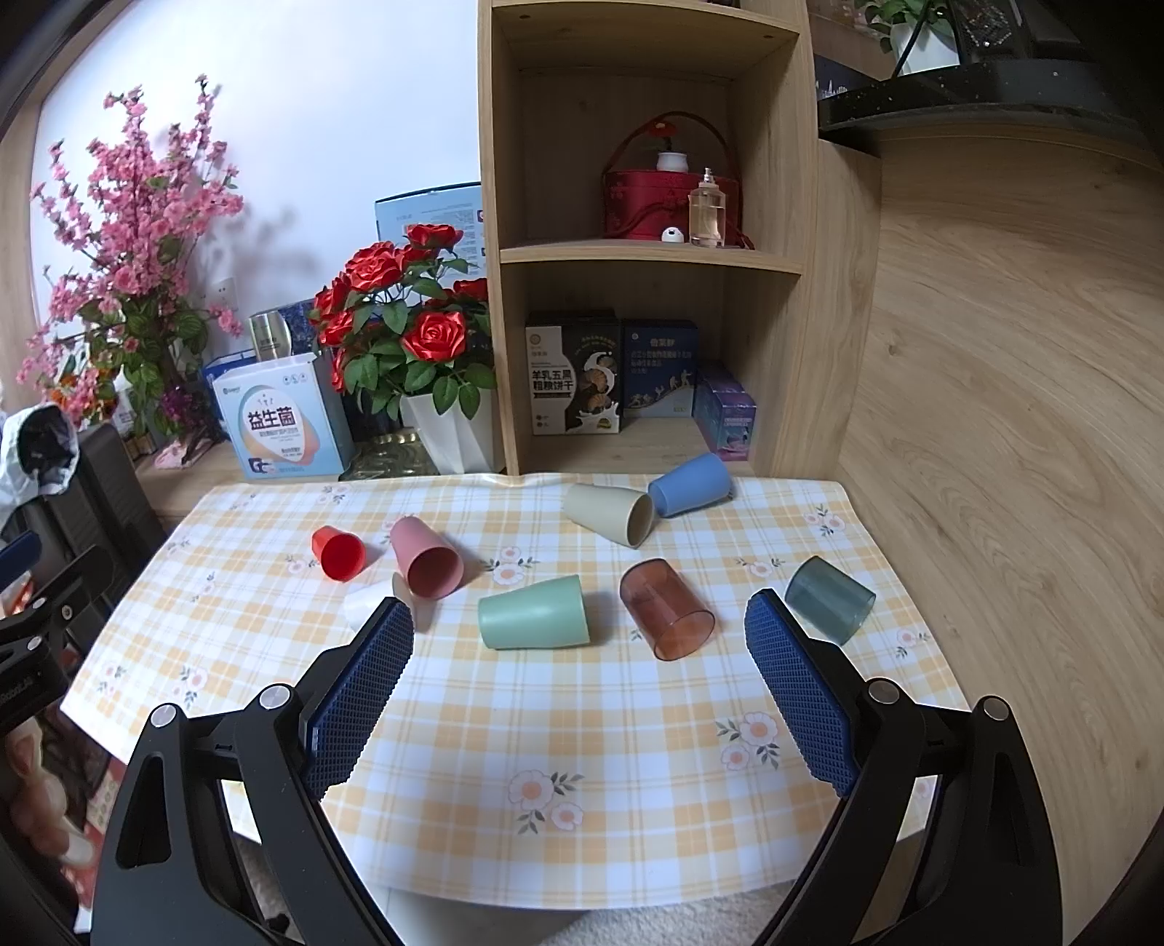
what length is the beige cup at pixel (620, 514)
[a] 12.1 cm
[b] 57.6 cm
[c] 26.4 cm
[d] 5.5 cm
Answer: [a] 12.1 cm
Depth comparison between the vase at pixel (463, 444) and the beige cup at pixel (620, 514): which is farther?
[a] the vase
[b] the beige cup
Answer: [a] the vase
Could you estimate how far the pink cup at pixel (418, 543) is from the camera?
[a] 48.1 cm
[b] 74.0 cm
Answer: [a] 48.1 cm
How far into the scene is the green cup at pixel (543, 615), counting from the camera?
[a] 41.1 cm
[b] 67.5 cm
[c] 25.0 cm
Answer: [a] 41.1 cm
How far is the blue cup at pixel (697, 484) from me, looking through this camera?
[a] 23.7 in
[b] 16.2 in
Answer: [a] 23.7 in
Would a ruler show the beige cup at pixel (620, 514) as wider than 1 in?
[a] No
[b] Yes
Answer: [b] Yes
